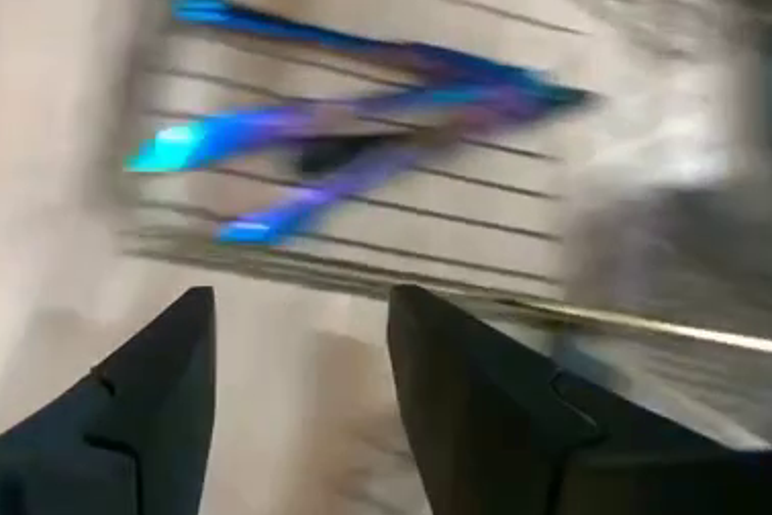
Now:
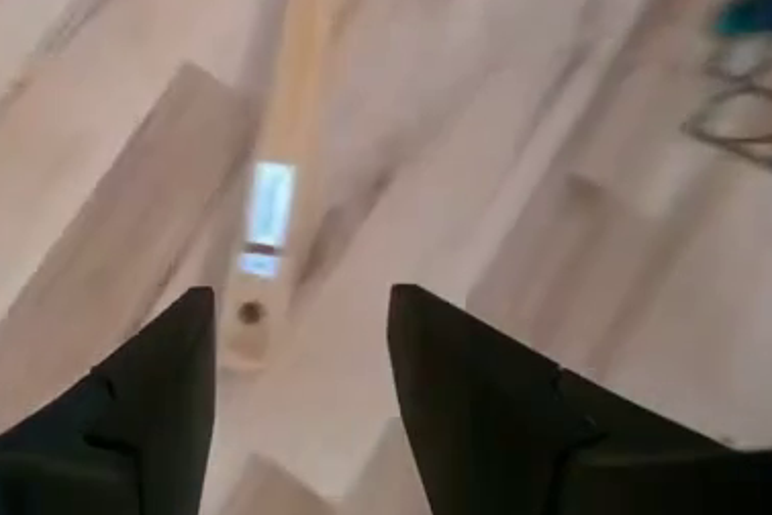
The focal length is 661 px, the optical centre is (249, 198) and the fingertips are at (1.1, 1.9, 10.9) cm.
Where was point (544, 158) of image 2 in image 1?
[15, 301]
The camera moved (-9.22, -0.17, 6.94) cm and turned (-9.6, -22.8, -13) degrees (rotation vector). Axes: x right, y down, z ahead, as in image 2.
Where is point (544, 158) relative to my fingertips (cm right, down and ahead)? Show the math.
In image 1: (15, 301)
Lens distortion: small
Without the rotation = (15, 301) rotated by (9.6, 22.8, 13) degrees = (283, 164)
Disparity in x = 283 - 544 = -261 px
Pixels from centre = 283 - 249 = 34 px
Depth = (focal length × move right - pixels from centre × move ahead) / disparity = (661 × (-9.22) - 34 × 6.94) / (-261) = (-6094.42 - 235.96) / (-261) = -6330.38 / (-261) = 24.3 cm
Right of the camera = (x - centre x) × depth / focal length = (544 - 249) × 24.3 / 661 = 10.8 cm
Down from the camera = (y - centre y) × depth / focal length = (158 - 198) × 24.3 / 661 = -1.5 cm
Offset = (right, down, depth) - fingertips = (10.8, -1.5, 24.3) - (1.1, 1.9, 10.9) = (9.7, -3.4, 13.4) cm
Between the fingers? no
